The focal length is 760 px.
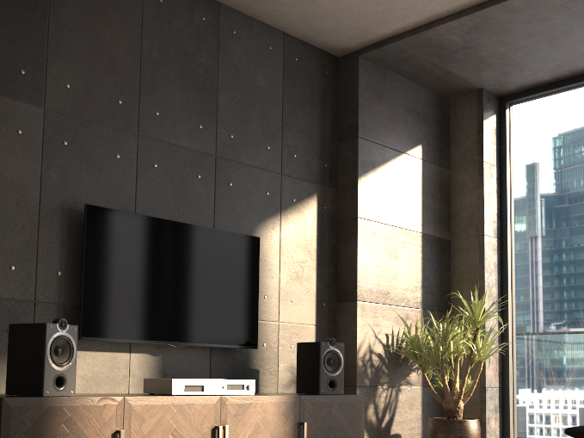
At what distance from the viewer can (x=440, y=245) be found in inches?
245

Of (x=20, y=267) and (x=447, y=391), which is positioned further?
(x=447, y=391)

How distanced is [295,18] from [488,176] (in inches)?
82.1

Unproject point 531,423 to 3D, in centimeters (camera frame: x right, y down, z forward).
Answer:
(187, 159, 582)

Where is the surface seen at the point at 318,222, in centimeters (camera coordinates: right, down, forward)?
(19, 3, 547)

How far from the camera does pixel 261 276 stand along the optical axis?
16.4 feet

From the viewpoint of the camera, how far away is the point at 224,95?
4981 mm

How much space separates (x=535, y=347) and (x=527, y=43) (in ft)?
7.44

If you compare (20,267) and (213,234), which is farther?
(213,234)

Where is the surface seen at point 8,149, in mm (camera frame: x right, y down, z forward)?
(-1432, -349, 3861)

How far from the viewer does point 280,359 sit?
198 inches

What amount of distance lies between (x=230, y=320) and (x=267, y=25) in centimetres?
208

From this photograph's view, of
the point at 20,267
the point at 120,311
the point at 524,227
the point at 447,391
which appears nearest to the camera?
the point at 20,267

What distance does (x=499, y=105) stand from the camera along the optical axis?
6.48 m

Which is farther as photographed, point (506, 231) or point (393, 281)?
point (506, 231)

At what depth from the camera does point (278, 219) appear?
17.0 ft

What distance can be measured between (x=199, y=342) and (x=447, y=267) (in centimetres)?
259

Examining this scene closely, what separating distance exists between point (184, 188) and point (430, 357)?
2219 mm

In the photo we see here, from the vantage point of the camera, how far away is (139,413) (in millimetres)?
3572

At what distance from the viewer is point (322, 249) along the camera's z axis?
5.47 metres

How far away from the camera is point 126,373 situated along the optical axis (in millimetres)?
4153

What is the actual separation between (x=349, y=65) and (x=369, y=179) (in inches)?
34.0

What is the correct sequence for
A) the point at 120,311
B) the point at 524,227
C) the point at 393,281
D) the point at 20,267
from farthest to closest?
the point at 524,227
the point at 393,281
the point at 120,311
the point at 20,267
